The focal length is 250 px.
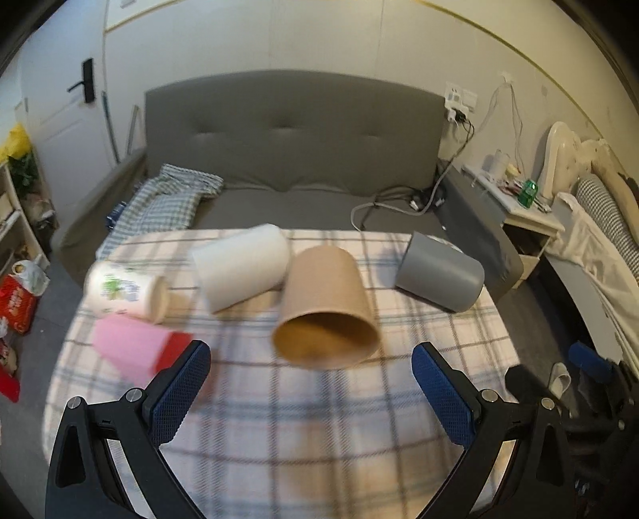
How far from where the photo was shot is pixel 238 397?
19.1 centimetres

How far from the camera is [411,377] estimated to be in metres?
0.214

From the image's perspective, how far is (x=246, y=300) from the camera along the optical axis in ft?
0.875

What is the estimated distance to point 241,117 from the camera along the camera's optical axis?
69.8cm

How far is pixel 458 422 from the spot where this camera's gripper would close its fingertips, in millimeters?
88

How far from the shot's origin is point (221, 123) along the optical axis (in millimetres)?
705

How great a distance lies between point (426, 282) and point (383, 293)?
2.21 inches

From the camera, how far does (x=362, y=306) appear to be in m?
0.178

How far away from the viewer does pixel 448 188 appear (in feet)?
2.475

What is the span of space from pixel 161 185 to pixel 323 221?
58.0 centimetres

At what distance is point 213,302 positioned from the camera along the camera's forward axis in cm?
20.8

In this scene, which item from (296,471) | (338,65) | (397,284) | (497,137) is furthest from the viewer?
(497,137)

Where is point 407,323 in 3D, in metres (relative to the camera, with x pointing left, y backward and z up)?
(-0.110, -0.260, -0.057)

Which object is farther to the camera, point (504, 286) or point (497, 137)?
point (497, 137)

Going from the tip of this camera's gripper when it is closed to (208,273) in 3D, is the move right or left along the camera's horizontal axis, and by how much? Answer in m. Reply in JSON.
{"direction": "left", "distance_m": 0.091}

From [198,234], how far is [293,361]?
0.246 m

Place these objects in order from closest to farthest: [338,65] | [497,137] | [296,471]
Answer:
[296,471] → [338,65] → [497,137]

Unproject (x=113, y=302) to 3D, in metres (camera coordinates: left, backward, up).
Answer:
(0.199, -0.188, -0.029)

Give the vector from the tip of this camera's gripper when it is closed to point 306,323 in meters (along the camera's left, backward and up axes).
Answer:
(0.004, -0.117, -0.017)

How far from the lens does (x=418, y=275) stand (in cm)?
25.5

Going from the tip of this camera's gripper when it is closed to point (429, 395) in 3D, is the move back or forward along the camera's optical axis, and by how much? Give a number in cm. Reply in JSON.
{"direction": "back", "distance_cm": 4.5}

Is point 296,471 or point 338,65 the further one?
point 338,65

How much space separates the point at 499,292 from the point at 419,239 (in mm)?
515

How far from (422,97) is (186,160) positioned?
0.900 meters

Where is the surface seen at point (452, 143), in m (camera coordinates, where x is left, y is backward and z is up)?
(-0.621, -0.837, 0.567)

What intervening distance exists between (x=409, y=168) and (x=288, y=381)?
2.835 ft

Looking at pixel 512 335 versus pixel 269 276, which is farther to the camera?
pixel 512 335
